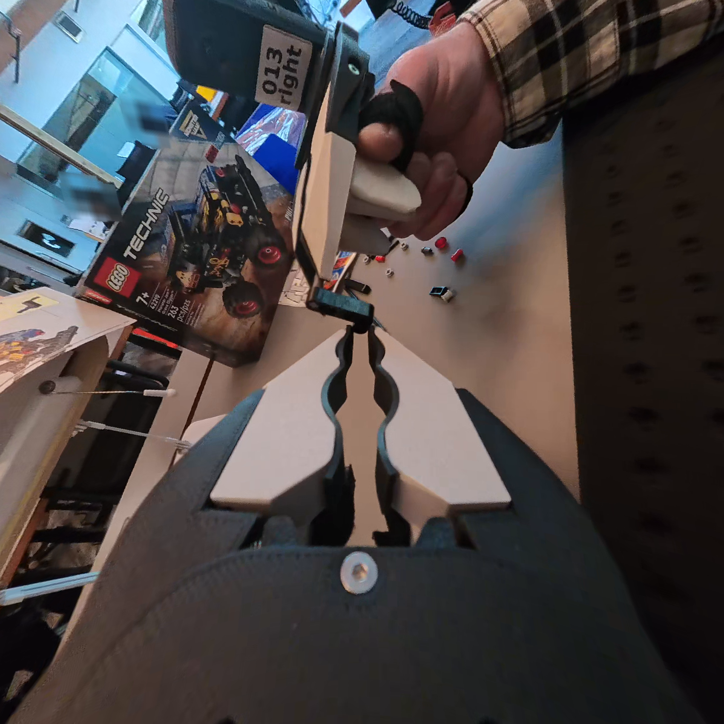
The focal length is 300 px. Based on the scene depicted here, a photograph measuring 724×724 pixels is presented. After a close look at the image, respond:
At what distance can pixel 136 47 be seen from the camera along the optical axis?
16.153ft

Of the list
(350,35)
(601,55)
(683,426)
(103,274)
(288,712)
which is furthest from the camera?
(103,274)

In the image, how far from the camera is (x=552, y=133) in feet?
0.746

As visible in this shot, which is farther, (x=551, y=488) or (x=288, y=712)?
(x=551, y=488)

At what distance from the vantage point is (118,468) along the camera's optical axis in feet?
3.966

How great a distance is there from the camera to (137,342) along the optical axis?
70.33 inches

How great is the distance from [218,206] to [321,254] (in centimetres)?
32.6

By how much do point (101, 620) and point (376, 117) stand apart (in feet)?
0.626

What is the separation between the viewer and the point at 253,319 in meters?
0.406

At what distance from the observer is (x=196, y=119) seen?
0.364 metres

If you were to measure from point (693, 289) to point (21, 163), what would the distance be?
8.071 m

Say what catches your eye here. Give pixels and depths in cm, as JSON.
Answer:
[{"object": "printed cardboard set box", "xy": [196, 255], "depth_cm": 35.5}]

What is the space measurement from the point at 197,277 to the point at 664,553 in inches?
16.77

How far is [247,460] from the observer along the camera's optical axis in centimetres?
7.2

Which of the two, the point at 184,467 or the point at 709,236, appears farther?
the point at 709,236

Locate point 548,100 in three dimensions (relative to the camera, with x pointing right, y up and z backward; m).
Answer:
(0.123, 0.173, -0.200)

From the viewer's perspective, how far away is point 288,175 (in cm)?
47.2

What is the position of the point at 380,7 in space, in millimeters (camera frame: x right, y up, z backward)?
(74, 1403, -1201)
